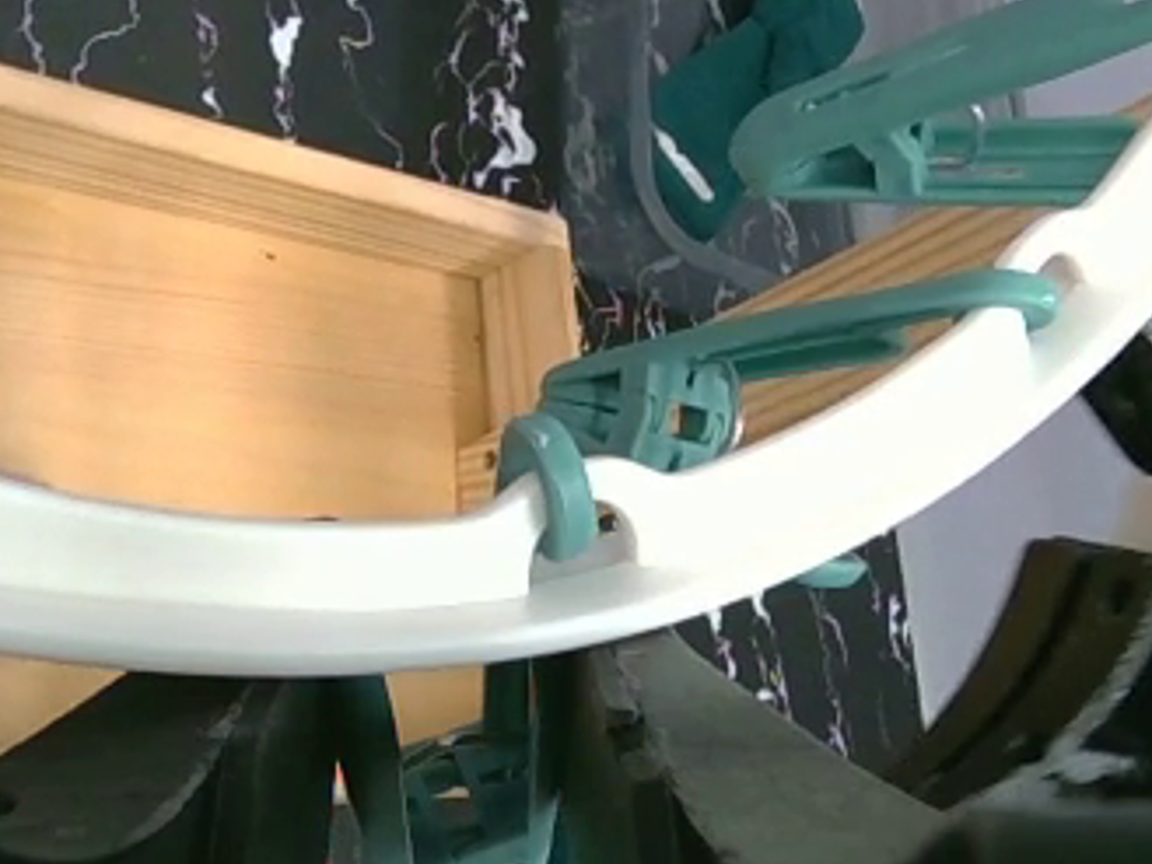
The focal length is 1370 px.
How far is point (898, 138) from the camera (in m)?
0.140
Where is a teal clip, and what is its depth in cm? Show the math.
Position in the image: (863, 131)
Endpoints: (999, 10), (1067, 201)
Apparent span = √((1067 - 999)² + (201 - 10)²) = 203 px
Physical span ≈ 2.1 cm
Distance = focal length × physical span / apparent span = 1370 × 2.1 / 203 = 14.2 cm
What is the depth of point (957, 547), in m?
0.754
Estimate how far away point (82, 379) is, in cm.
48.6
